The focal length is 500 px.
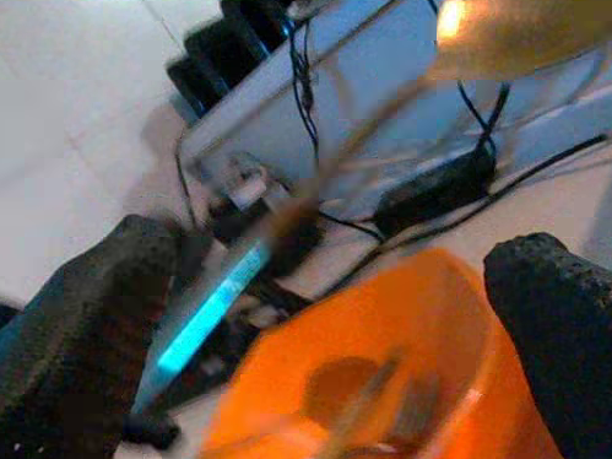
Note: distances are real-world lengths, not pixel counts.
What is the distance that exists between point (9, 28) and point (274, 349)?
27.74 inches

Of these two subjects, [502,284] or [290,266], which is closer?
[502,284]

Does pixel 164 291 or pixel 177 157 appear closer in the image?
pixel 164 291

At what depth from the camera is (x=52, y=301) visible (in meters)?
0.068

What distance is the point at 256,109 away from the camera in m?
0.655

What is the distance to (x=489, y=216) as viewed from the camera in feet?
1.427

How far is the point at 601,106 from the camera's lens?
15.61 inches

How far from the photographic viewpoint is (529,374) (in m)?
0.088

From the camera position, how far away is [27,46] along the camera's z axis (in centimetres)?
74.4

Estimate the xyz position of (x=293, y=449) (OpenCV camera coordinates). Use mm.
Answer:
(-8, 131, 297)

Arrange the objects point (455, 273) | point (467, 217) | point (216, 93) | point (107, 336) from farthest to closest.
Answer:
point (216, 93), point (467, 217), point (455, 273), point (107, 336)

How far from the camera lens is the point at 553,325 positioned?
0.079 meters

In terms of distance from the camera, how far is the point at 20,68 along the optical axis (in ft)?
2.395

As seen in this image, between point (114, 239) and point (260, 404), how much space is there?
25.4 centimetres

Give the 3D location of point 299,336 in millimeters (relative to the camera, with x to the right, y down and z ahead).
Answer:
(-5, 73, 341)

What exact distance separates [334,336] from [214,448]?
4.00 inches

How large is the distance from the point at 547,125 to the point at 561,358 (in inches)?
16.11

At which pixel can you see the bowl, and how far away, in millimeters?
[397, 412], 282 millimeters
